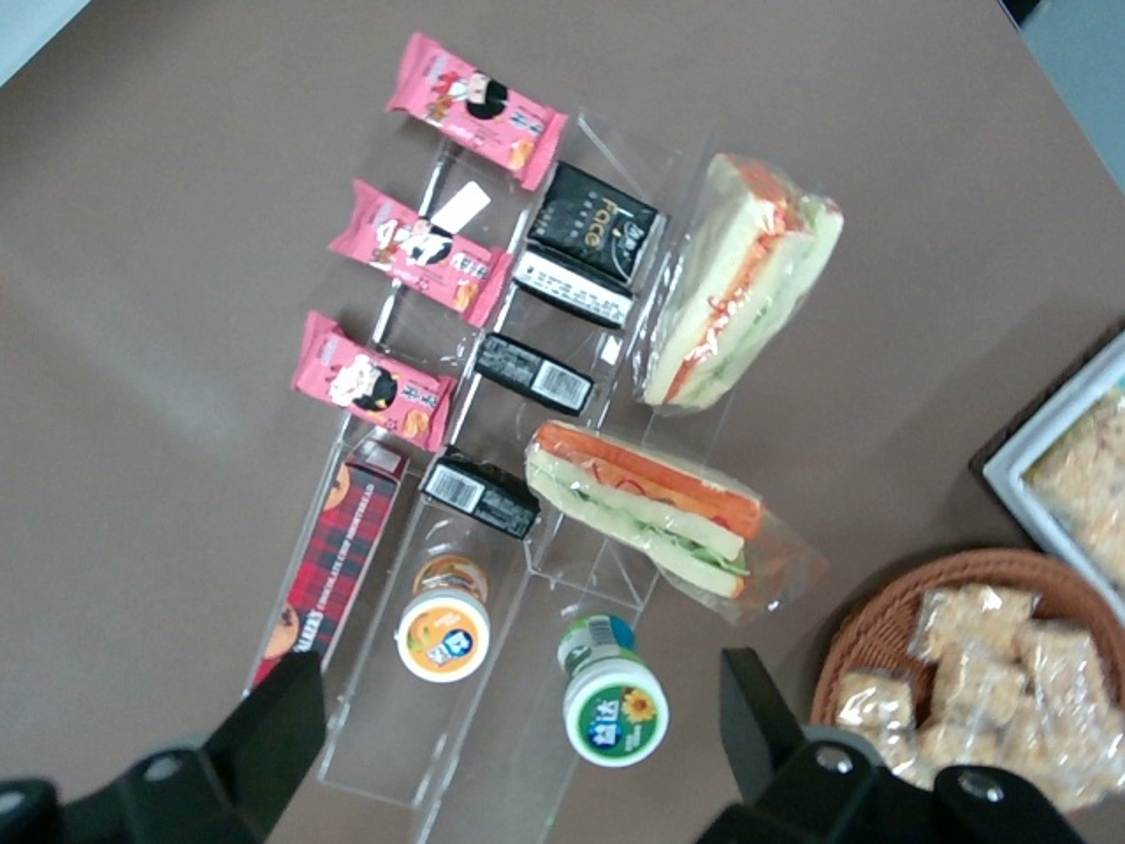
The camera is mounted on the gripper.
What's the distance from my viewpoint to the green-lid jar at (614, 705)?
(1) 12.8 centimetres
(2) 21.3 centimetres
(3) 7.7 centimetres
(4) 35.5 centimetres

(4) 35.5 centimetres

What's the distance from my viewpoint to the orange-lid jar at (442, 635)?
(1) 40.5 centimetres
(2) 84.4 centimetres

(1) 40.5 centimetres

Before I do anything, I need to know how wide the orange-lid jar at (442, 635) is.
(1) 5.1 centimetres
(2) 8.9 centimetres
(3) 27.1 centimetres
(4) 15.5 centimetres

(1) 5.1 centimetres

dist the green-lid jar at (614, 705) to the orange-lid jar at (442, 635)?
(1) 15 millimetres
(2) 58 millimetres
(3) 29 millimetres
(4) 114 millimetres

(4) 114 millimetres

